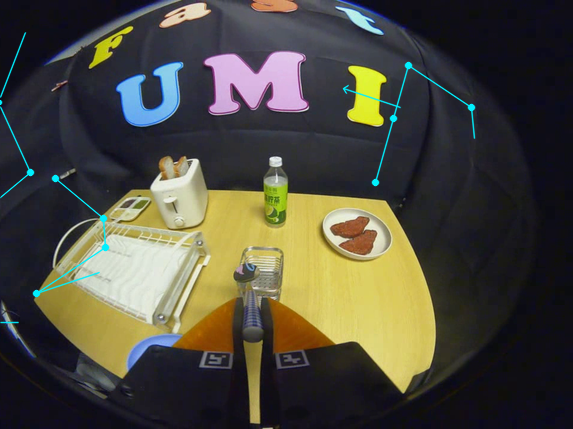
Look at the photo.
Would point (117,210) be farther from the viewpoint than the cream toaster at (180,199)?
Yes.
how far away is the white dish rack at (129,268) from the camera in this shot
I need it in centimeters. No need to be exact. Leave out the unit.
35
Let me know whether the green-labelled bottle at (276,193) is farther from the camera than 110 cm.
No.
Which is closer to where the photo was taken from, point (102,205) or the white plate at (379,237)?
white plate at (379,237)
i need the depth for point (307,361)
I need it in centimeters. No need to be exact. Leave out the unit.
6
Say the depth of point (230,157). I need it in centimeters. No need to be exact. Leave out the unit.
69
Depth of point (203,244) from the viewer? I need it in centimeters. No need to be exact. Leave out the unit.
41
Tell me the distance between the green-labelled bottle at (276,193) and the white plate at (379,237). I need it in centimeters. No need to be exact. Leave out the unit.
32
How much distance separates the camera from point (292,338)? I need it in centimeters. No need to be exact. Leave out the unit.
8
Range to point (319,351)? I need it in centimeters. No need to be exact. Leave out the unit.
6
